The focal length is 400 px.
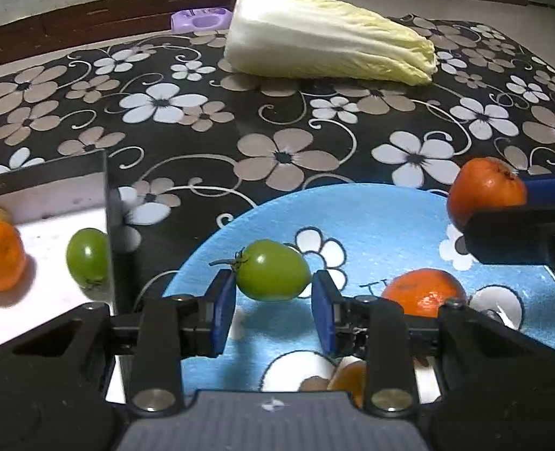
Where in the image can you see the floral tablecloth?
(166,107)

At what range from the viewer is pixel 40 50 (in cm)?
139.5

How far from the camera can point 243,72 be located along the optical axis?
35.0cm

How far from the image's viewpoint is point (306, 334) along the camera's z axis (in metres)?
0.189

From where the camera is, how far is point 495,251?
11.0 centimetres

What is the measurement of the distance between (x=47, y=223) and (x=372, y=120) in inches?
10.22

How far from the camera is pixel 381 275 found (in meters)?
0.212

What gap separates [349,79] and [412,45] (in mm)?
71

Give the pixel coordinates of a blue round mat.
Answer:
[362,214]

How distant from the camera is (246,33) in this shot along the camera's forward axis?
308mm

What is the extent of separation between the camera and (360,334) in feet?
0.353

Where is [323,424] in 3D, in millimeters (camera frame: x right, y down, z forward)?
(7, 32, 58)

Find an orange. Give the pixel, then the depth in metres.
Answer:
(424, 291), 0.163 metres

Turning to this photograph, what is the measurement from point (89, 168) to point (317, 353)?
0.540ft

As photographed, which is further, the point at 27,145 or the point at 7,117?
the point at 7,117

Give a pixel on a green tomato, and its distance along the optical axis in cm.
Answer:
(87, 255), 18.7 cm

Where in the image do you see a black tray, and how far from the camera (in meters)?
(5, 188), 0.208 meters

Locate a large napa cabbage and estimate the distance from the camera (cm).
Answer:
(329, 36), 31.5 cm

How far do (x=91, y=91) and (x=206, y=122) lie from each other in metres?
0.136

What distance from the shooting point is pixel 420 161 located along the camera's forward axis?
287 mm

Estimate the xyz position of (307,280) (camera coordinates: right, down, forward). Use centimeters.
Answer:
(1.2, 2.2, 16.2)

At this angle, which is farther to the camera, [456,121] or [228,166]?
[456,121]

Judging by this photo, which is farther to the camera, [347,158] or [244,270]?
[347,158]
